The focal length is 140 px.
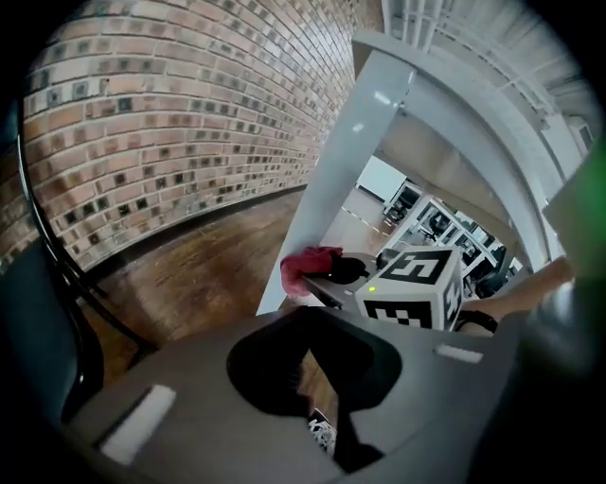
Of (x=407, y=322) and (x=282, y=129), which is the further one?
(x=282, y=129)

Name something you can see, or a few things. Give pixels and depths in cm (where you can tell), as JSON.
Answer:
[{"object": "brick wall", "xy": [181, 123]}, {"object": "cloth", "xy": [304, 268], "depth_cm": 20.8}]

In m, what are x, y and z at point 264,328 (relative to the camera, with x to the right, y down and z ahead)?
(-0.021, 0.047, 0.066)

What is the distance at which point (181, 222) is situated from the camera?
1.999 ft

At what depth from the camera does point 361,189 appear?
350.6 centimetres

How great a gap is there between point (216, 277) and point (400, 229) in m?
1.109

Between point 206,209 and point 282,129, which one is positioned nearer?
point 206,209

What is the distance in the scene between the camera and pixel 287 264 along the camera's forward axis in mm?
217

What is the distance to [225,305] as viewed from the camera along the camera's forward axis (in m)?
0.514

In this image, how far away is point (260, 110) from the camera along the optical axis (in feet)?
1.961

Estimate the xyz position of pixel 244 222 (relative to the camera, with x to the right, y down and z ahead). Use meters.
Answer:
(-0.409, -0.114, 0.931)

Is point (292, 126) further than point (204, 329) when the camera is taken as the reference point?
Yes

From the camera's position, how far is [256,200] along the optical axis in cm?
110.4

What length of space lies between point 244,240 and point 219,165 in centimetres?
44.1

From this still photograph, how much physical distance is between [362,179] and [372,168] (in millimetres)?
367

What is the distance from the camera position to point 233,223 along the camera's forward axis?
2.893 ft

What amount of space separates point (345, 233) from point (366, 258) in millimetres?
1223

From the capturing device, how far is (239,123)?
0.556 metres
